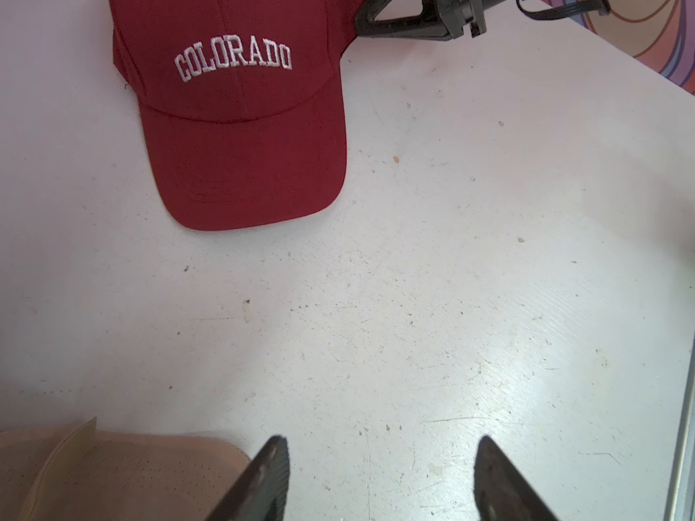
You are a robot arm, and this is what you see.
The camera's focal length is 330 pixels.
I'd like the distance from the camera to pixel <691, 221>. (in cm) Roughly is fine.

32 centimeters.

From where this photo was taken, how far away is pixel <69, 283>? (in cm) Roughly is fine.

26 centimeters.

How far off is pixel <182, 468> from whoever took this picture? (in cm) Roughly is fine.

22 centimeters.

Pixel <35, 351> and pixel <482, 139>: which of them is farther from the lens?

Pixel <482, 139>.

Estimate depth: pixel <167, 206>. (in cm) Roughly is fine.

28 centimeters.

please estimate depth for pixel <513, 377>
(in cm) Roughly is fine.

26 centimeters.

